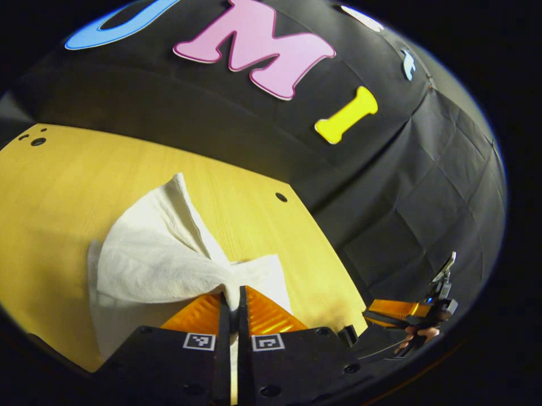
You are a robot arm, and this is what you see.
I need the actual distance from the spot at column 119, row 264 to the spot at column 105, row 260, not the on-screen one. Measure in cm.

2.1 centimeters

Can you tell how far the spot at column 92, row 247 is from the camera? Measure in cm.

15.9 centimeters

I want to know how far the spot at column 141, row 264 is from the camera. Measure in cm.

12.2 centimeters

